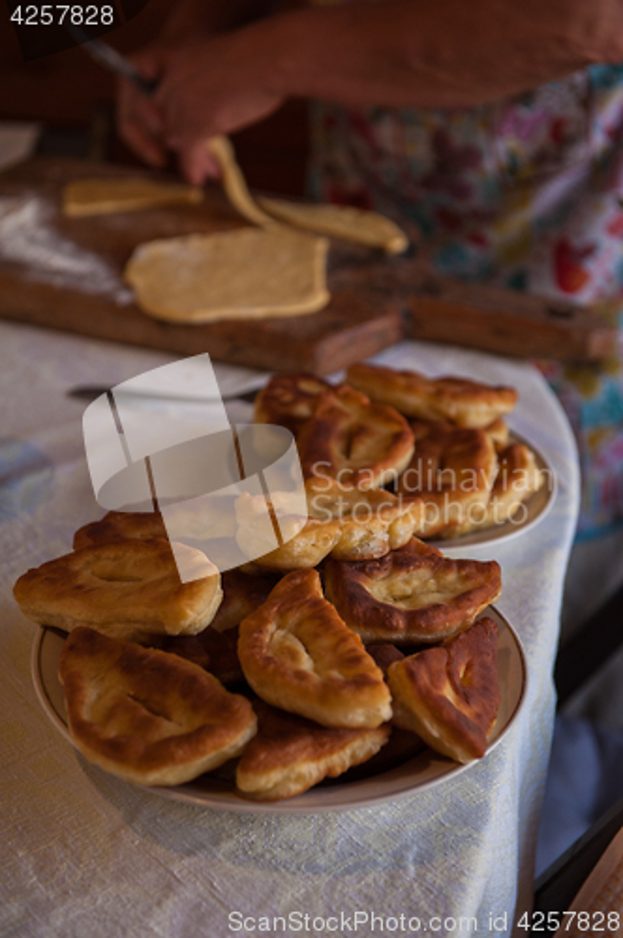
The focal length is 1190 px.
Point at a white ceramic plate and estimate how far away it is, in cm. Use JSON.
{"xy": [325, 792], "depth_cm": 56.0}
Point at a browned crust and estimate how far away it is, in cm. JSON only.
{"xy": [121, 591], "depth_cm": 62.6}
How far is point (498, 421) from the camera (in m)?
0.875
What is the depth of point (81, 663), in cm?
59.4
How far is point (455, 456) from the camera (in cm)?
80.8
